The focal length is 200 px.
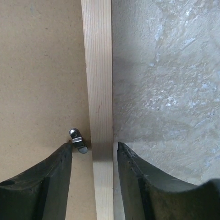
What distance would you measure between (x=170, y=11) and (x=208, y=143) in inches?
3.94

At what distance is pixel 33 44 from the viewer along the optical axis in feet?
0.407

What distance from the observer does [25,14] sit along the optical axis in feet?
0.380

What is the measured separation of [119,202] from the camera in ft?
0.620

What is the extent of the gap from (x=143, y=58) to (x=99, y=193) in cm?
12.3

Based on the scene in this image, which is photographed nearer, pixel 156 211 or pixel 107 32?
pixel 156 211

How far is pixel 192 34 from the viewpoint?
0.401ft

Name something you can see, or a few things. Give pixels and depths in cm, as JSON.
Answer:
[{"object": "metal clip", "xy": [78, 140], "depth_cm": 15.2}]

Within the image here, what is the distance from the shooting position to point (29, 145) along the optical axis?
0.519 ft

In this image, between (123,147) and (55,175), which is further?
(123,147)

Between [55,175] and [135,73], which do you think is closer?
[55,175]

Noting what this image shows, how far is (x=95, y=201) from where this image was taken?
18.7 centimetres

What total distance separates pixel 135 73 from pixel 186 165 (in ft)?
0.297

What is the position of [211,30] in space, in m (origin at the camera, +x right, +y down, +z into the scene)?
(0.060, -0.047, 0.121)

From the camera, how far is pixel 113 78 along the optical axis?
13.5cm

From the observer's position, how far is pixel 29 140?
0.156m

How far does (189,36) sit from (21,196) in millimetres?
122

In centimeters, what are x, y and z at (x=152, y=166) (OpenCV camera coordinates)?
(2.0, 2.7, 9.6)
